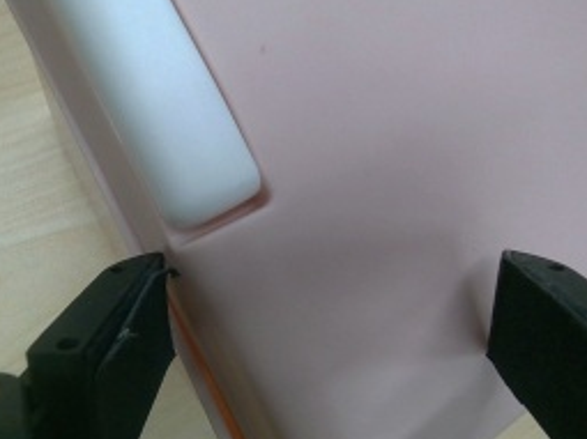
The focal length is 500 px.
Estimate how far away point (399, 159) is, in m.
0.100
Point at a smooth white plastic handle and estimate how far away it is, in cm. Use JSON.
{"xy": [153, 83], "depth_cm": 8.2}
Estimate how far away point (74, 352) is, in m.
0.065
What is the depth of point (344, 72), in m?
0.097
